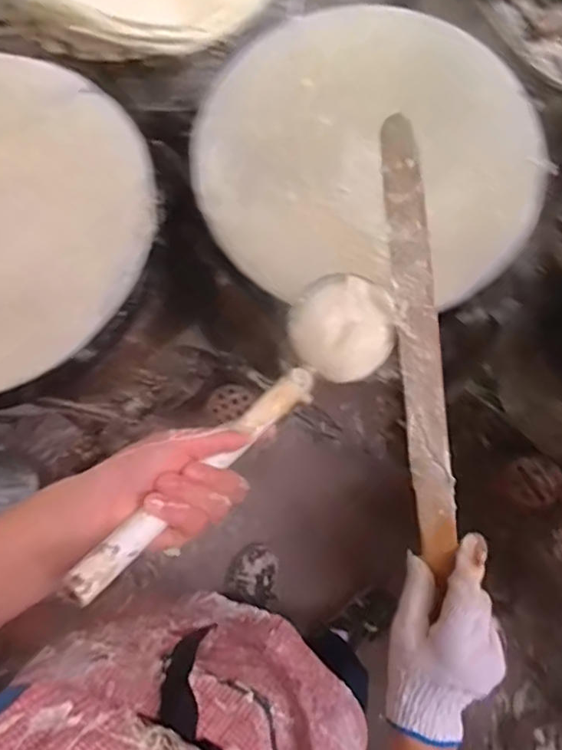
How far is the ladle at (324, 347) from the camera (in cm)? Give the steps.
Edge pixels: (70, 599), (382, 289)
True span ≈ 32.5 cm
Apparent span = √((382 - 70)² + (599 - 289)²) = 440 px
Focal length ≈ 590 px
Distance from the camera = focal length × true span / apparent span = 590 × 32.5 / 440 = 43.6 cm
